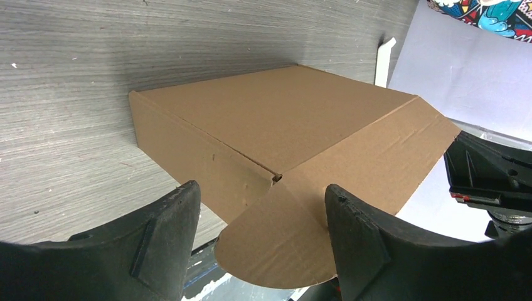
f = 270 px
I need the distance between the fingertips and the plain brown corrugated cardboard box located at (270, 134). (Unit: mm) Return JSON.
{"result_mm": 54}
